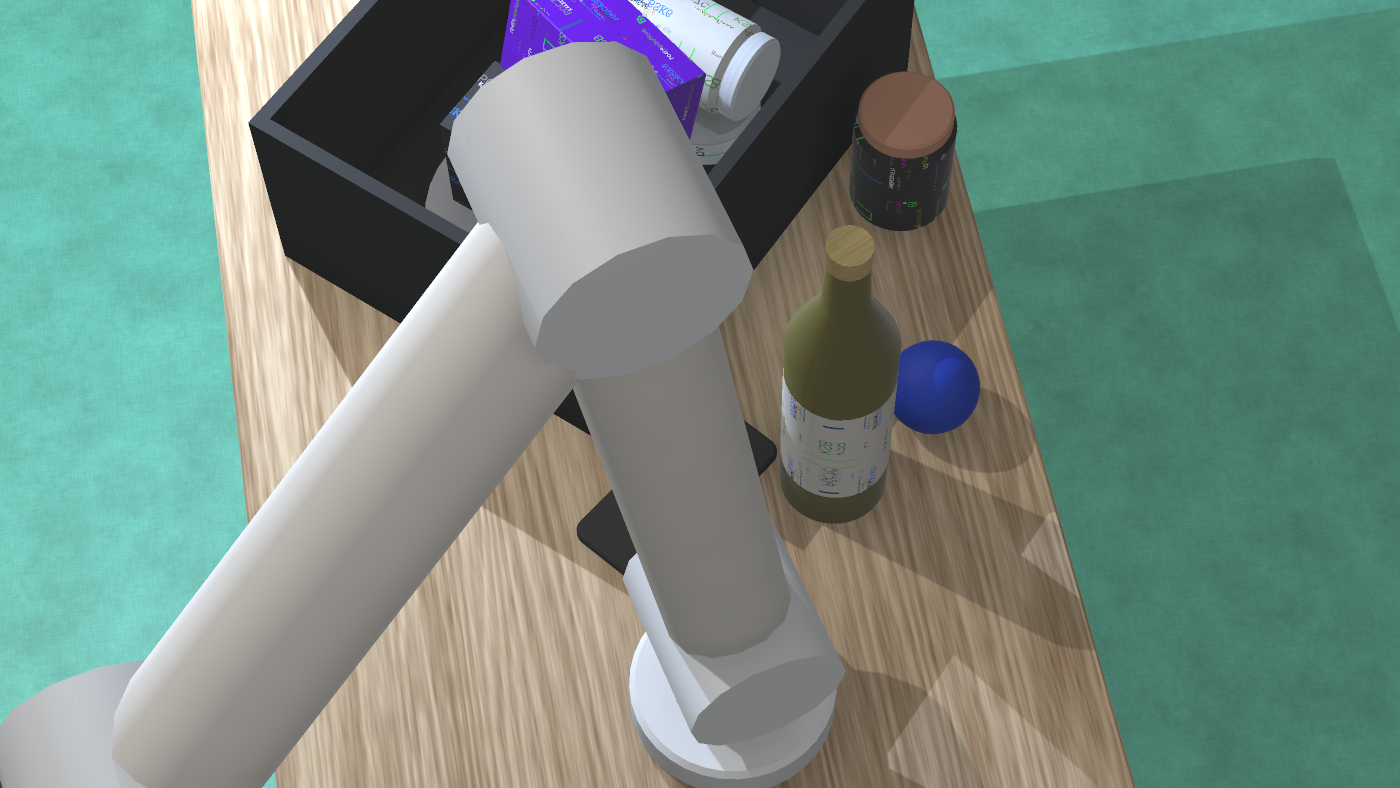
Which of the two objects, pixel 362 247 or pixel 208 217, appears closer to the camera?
pixel 362 247

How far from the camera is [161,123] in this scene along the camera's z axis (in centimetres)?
288.9

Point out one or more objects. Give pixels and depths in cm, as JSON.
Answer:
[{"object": "jar", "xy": [902, 151], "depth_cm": 185.1}]

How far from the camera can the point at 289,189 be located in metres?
1.836

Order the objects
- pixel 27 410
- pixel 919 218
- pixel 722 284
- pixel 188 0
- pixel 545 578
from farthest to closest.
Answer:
pixel 188 0 > pixel 27 410 > pixel 919 218 > pixel 545 578 > pixel 722 284

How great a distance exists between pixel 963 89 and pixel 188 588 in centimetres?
101.5

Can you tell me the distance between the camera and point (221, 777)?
1211mm

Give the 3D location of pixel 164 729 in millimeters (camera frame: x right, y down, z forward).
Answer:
(-249, 156, 1204)

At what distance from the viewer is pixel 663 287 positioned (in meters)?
1.155

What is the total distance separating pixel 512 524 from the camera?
1824mm

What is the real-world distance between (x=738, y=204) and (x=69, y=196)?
4.115 ft

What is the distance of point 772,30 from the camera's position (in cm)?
203.2

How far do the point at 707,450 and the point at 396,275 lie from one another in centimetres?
55.4

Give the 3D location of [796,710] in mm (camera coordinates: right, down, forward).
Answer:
(62, 202, 1657)

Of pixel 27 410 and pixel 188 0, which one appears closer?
pixel 27 410

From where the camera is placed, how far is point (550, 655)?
1.774 metres

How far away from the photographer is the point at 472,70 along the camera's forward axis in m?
2.016

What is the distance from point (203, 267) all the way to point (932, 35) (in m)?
0.856
